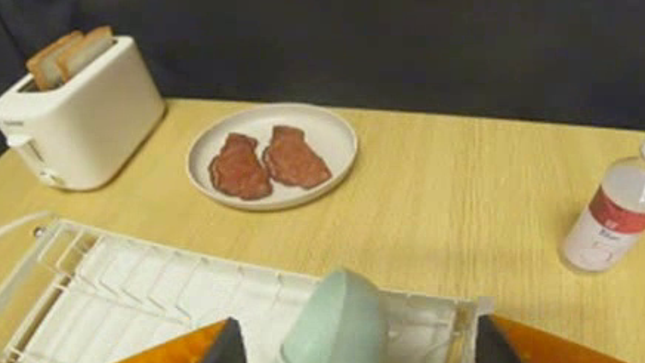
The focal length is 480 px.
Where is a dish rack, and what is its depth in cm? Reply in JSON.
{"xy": [104, 292], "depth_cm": 41.3}
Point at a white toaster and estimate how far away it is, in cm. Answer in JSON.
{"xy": [77, 125], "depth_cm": 47.8}
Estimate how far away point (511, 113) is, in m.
0.602
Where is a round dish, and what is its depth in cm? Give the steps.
Pixel: (327, 129)
Endpoints: (188, 157), (355, 157)
Span in pixels = 355 - 188 = 167 px
Physical span ≈ 19.7 cm
Distance = focal length · physical span / span in pixels = 480 · 19.7 / 167 = 56.6 cm
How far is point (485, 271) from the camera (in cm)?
41.3
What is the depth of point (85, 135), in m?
0.491
